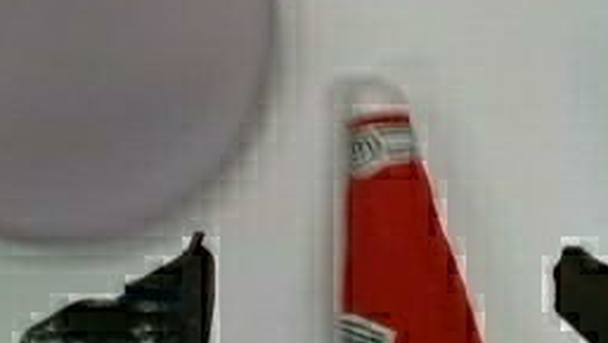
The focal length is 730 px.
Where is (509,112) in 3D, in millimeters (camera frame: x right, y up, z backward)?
(114, 33, -419)

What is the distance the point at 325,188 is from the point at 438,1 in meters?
0.118

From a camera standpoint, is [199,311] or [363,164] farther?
[363,164]

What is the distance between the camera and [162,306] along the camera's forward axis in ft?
0.393

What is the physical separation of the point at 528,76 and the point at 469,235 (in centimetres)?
9.5

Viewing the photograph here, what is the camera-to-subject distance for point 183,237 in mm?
402

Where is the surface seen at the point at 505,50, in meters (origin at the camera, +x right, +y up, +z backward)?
(0.110, 0.067, -0.410)

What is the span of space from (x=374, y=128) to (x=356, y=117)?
14 mm

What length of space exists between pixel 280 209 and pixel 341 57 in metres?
0.090

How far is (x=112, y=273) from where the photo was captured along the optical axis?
40.1cm

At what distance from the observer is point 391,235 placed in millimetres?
390

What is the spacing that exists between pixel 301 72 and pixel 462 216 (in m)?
0.125

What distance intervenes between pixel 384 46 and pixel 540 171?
118 mm

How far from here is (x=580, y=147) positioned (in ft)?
1.419

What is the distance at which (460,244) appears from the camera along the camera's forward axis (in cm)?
43.1

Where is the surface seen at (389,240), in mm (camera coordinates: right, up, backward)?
(44, -36, -391)

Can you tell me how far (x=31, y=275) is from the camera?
0.393 meters

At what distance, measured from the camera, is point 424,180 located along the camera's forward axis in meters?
0.395

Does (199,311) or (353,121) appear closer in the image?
(199,311)

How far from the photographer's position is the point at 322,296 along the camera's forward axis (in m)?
0.420
